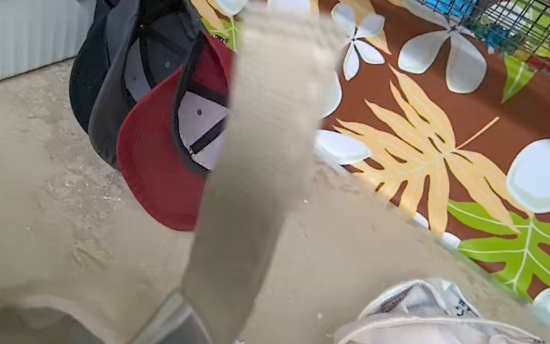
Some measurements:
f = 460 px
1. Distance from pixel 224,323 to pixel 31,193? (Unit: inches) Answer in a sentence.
It's about 19.2 in.
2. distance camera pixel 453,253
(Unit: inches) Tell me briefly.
28.1 in from the camera.
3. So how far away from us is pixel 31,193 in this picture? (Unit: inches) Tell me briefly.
19.1 in or so.
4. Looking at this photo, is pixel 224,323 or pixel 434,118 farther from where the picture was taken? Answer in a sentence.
I'd go with pixel 434,118.
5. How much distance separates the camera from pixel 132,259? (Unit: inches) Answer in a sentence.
It's 18.9 in away.
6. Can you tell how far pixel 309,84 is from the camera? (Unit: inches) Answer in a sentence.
That's 2.7 in.
